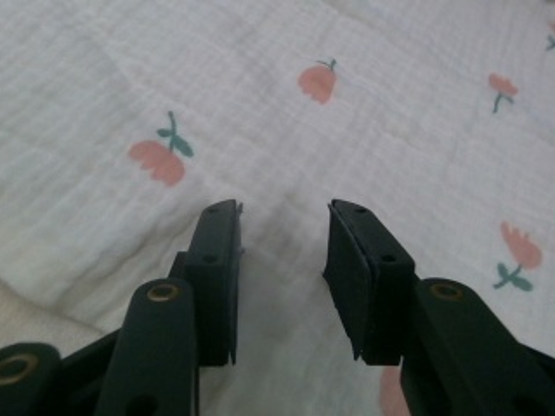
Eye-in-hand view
**Question:** i need the depth for the point at column 541, row 188
(A) 559 millimetres (B) 167 millimetres (C) 1021 millimetres (D) 306 millimetres
**Answer:** (B) 167 millimetres

**Question:** i need the depth for the point at column 189, row 25
(A) 325 millimetres (B) 220 millimetres (C) 148 millimetres (D) 100 millimetres
**Answer:** (C) 148 millimetres

**Question:** i need the depth for the point at column 217, row 260
(A) 71 millimetres (B) 33 millimetres (C) 15 millimetres (D) 7 millimetres
**Answer:** (A) 71 millimetres

**Question:** i need the depth for the point at column 56, row 61
(A) 57 millimetres (B) 124 millimetres
**Answer:** (B) 124 millimetres

